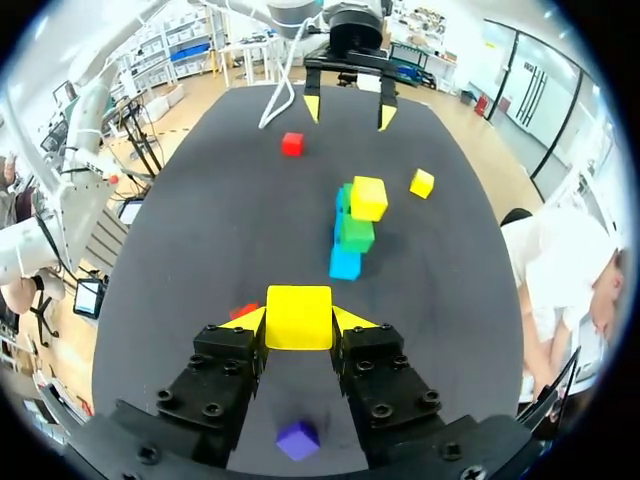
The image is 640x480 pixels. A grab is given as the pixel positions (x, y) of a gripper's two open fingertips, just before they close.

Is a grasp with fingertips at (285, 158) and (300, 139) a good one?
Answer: Yes

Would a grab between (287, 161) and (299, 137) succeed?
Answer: Yes

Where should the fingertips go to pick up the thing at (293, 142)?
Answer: [[279, 146], [308, 151]]

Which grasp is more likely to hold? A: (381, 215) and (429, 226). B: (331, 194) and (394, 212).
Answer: B

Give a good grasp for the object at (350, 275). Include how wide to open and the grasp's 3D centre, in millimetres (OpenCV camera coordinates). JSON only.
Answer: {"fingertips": [[332, 214], [388, 223]], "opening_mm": 60, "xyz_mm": [57, -14, 212]}

